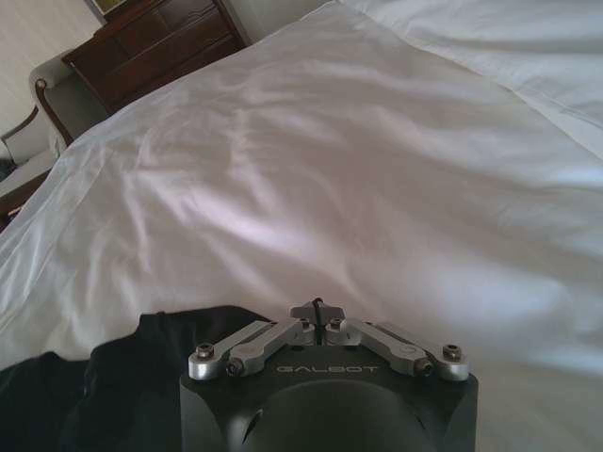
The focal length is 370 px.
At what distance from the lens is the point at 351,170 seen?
40.7 centimetres

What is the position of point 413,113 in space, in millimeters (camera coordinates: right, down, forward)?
(140, -141, 445)

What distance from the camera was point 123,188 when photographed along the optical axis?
0.730 metres

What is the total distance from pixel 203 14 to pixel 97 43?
0.758 m

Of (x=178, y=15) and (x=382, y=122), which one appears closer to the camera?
(x=382, y=122)

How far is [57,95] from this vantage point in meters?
2.492

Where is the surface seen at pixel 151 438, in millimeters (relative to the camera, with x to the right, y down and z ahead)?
(-119, 170, 297)

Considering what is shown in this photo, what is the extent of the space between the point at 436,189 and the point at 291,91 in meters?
0.411

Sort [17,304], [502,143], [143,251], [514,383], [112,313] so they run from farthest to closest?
[17,304] → [143,251] → [112,313] → [502,143] → [514,383]

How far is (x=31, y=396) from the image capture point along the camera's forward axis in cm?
37.8

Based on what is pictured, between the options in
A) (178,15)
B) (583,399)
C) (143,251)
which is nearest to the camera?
(583,399)

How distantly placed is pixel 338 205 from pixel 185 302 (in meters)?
0.195

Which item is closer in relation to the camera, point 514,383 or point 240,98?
point 514,383

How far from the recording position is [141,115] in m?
1.108

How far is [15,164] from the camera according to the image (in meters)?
3.297

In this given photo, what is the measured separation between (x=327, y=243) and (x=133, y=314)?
244 millimetres

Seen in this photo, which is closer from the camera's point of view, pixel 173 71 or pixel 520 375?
pixel 520 375

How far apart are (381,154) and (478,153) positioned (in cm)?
10.2

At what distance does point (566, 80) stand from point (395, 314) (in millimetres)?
236

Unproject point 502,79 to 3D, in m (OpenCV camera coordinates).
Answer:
(0.203, -0.149, 0.363)

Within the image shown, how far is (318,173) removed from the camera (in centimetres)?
42.6

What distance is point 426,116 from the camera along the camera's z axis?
0.430m

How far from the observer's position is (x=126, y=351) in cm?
36.5
